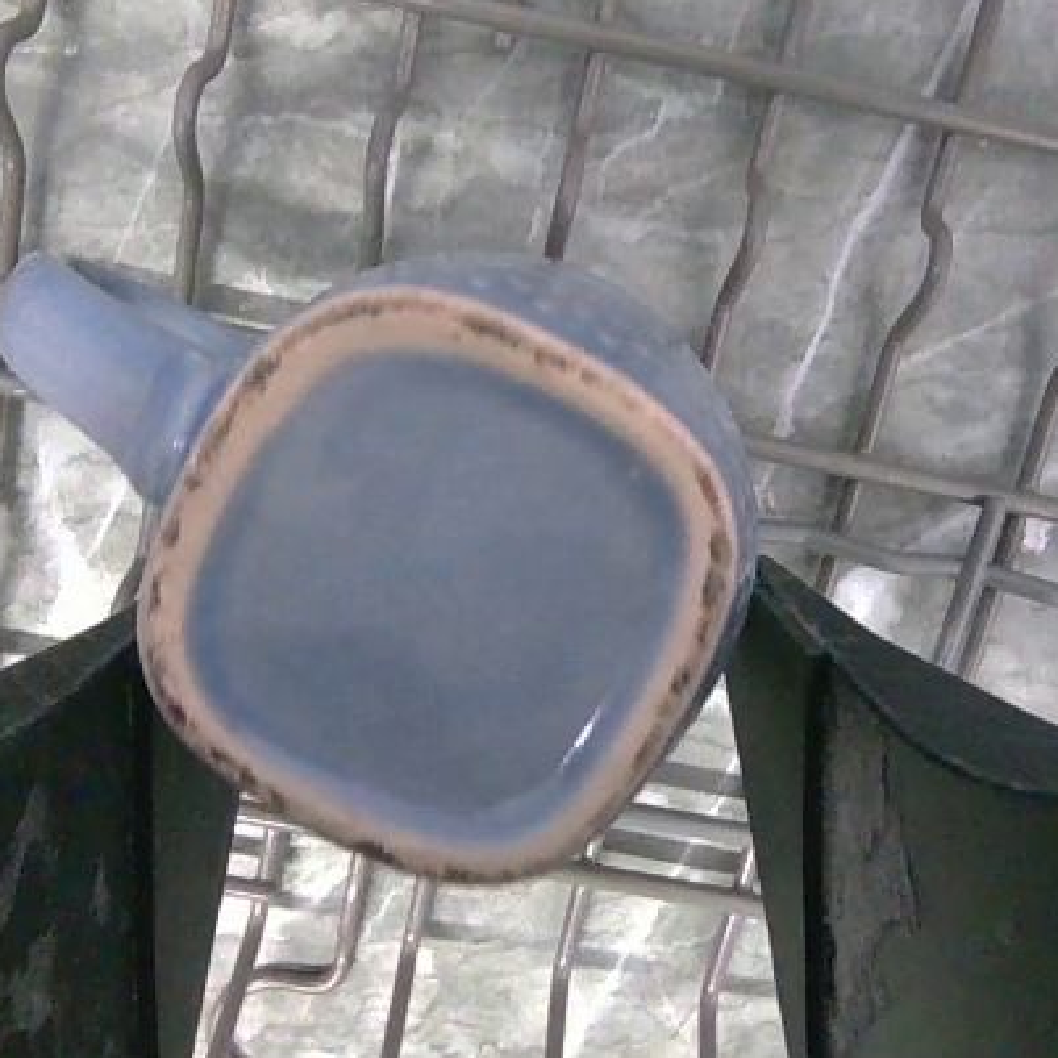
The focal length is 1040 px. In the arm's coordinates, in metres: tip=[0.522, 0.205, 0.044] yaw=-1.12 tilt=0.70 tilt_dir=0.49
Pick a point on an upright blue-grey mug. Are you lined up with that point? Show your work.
Upright blue-grey mug: at (443, 572)
Where the gripper would land if lowered vertically: (519, 562)
Error right in the picture ≈ -0.004 m
Error up in the picture ≈ 0.016 m
Picture right, in the arm's axes = (cos(yaw), sin(yaw)) = (cos(-1.12), sin(-1.12)) = (0.436, -0.900)
Picture up, in the arm's axes = (-sin(yaw), cos(yaw)) = (0.900, 0.436)
Move = error right × picture right + error up × picture up = -0.004 × (0.436, -0.900) + 0.016 × (0.900, 0.436) = (0.013, 0.011) m
Goal = tip + move = (0.522, 0.205) + (0.013, 0.011) = (0.535, 0.216) m
Distance to move = √(0.013² + 0.011²) = 0.017 m
Lined up (within 0.02 m)? 0.017 < 0.02, so yes
